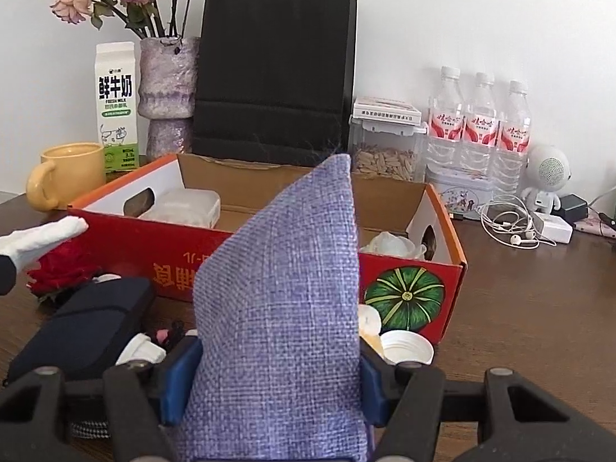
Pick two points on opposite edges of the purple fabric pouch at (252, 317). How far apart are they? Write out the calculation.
Actual size ≈ 5.0 cm
Opposite edges: (195, 321), (357, 310)
Size in the image = sqrt((357 - 195)^2 + (321 - 310)^2) = 162 px
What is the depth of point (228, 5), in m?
0.596
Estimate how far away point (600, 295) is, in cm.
38.4
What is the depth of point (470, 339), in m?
0.312
